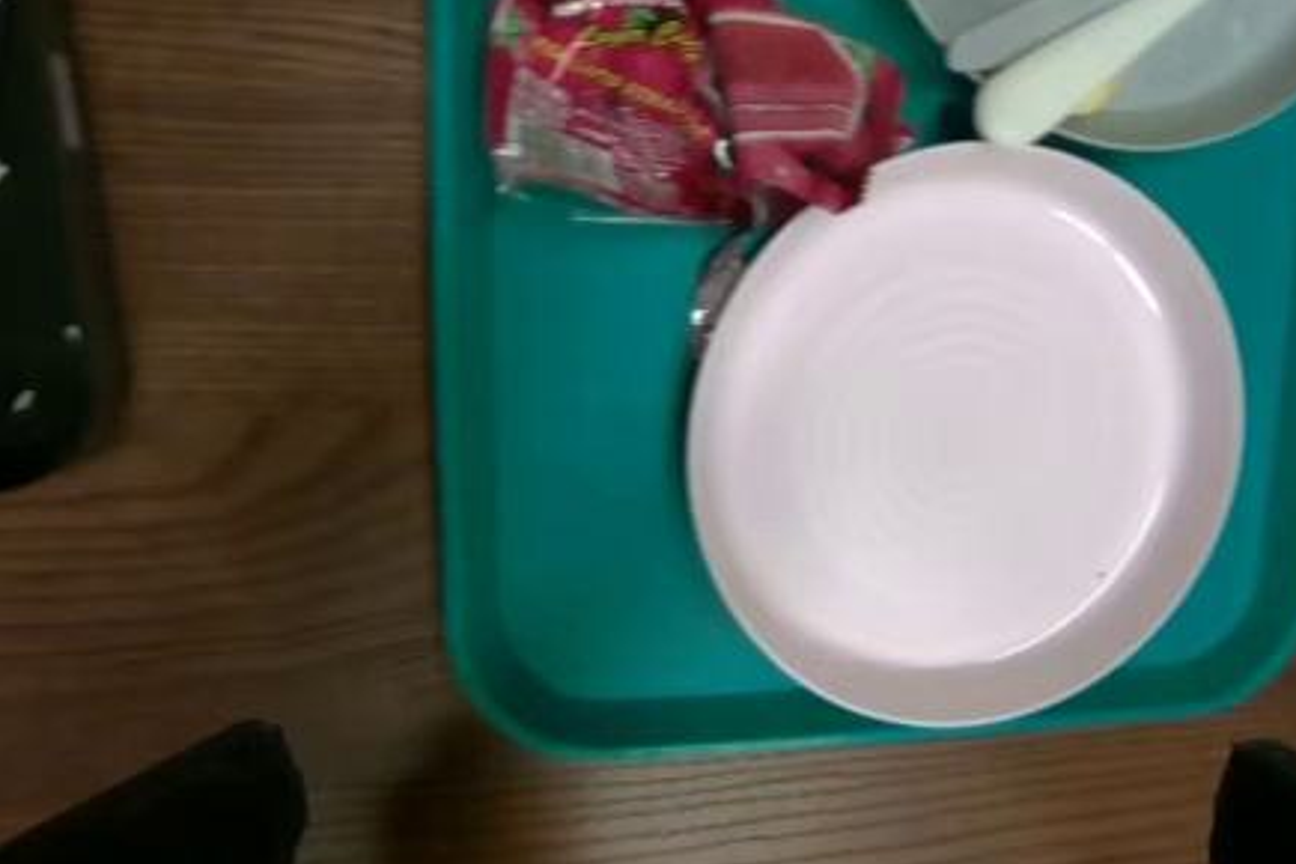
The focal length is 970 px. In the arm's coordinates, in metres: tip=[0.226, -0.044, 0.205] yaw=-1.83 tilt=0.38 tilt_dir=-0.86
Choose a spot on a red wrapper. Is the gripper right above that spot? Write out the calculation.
Red wrapper: pixel (686, 105)
Spot straight below the gripper: (607, 441)
Offset right in the picture ≈ 0.022 m
Offset up in the picture ≈ 0.097 m
Picture right, in the arm's axes = (cos(yaw), sin(yaw)) = (cos(-1.83), sin(-1.83)) = (-0.256, -0.967)
Picture up, in the arm's axes = (-sin(yaw), cos(yaw)) = (0.967, -0.256)
Move = offset right * picture right + offset up * picture up = 0.022 * (-0.256, -0.967) + 0.097 * (0.967, -0.256) = (0.088, -0.046) m
Goal = tip + move = (0.226, -0.044) + (0.088, -0.046) = (0.314, -0.090) m
Length of the move = sqrt(0.088^2 + (-0.046)^2) = 0.099 m
Lined up (within 0.02 m)? 0.099 >= 0.02, so no
